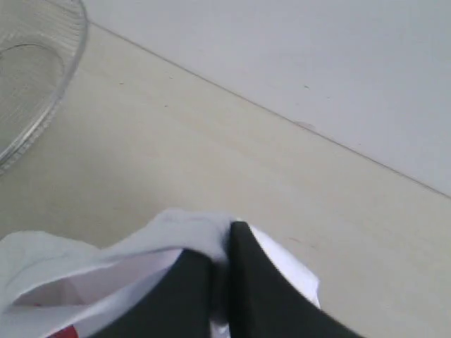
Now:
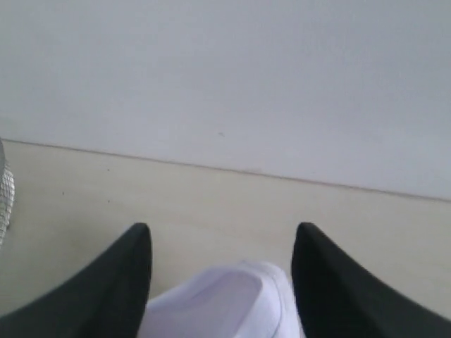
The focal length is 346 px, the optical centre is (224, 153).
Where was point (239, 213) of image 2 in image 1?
[283, 150]
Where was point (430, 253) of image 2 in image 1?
[432, 229]
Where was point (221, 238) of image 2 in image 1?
[262, 166]
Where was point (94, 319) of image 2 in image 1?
on the gripper
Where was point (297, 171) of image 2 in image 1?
[348, 131]
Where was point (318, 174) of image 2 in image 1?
[366, 140]
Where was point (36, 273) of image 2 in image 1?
[78, 142]
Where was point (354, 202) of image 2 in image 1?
[385, 172]
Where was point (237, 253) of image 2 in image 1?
[274, 182]
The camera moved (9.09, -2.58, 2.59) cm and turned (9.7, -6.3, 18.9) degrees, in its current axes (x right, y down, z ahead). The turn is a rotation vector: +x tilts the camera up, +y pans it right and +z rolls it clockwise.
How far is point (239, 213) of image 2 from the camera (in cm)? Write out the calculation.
Match in image 1: (283, 150)
Lens distortion: small
Without the rotation = (283, 150) rotated by (-9.7, 6.3, -18.9) degrees = (329, 183)
Shift in x = 329 - 239 = 90 px
Pixels from centre = 329 - 224 = 105 px
Depth = (focal length * move right - pixels from centre * move ahead) / shift = (346 * 9.09 - 105 * 2.59) / 90 = (3145.14 - 271.95) / 90 = 2873.19 / 90 = 31.9 cm
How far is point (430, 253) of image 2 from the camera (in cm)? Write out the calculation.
Match in image 1: (432, 229)
Lens distortion: small
Without the rotation = (432, 229) rotated by (-9.7, 6.3, -18.9) degrees = (522, 212)
Shift in x = 522 - 430 = 92 px
Pixels from centre = 522 - 224 = 298 px
Depth = (focal length * move right - pixels from centre * move ahead) / shift = (346 * 9.09 - 298 * 2.59) / 92 = (3145.14 - 771.82) / 92 = 2373.32 / 92 = 25.8 cm
